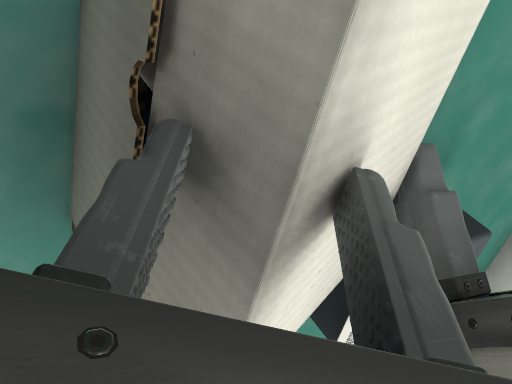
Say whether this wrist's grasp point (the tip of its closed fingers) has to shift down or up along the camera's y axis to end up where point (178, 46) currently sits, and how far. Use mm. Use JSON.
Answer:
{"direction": "up", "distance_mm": 37}

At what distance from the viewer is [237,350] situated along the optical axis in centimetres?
6.2

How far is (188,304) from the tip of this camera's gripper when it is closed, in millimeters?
55

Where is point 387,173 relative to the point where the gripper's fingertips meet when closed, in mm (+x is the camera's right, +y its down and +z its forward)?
(54, -2, 57)

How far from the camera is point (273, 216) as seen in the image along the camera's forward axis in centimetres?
12.5

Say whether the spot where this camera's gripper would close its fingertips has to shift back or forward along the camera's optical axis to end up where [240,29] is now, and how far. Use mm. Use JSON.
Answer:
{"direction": "back", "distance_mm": 31}

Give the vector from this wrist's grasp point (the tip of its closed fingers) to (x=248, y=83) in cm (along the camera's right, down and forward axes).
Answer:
(-0.5, -2.1, -3.0)

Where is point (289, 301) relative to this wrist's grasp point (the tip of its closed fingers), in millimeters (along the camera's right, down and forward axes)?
(9, 45, 19)

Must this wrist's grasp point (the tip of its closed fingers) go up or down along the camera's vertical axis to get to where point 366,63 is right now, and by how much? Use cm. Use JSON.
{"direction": "up", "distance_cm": 2.4}

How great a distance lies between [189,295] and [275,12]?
3.90 inches

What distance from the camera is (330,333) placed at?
40.7cm

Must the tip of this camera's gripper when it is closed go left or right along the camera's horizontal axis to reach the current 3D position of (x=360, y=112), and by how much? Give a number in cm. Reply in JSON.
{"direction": "right", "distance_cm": 2.5}

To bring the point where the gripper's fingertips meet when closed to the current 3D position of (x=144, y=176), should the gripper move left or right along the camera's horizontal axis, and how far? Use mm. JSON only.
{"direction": "left", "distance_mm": 29}

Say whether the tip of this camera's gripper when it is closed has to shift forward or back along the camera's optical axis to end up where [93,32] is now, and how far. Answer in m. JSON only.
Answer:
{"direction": "forward", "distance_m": 0.033}

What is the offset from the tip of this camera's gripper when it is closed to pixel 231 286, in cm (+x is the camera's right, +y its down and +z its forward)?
(-1.1, 3.5, -0.7)

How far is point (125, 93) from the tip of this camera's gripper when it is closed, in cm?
5.6

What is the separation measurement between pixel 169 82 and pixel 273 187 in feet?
0.180

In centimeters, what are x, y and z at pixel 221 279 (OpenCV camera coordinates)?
(-1.1, 2.7, 14.9)

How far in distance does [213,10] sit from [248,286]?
0.077m

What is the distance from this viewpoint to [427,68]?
0.562ft
